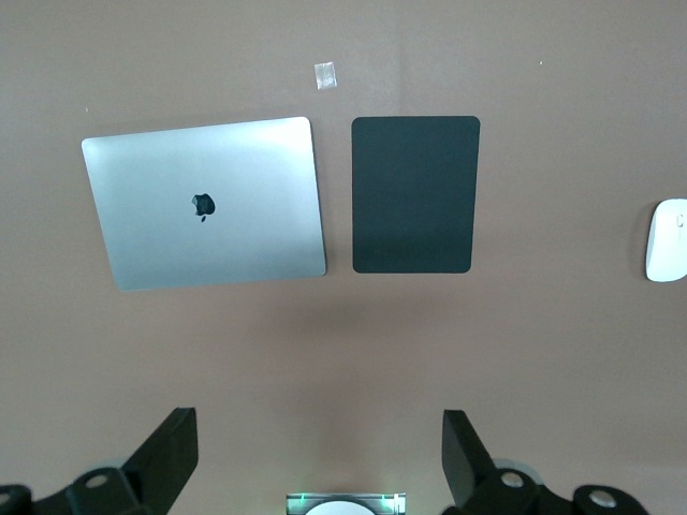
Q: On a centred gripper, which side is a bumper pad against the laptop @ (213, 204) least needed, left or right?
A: Right
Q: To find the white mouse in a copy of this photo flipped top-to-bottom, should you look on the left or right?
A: Right
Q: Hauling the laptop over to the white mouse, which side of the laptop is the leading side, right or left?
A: Right
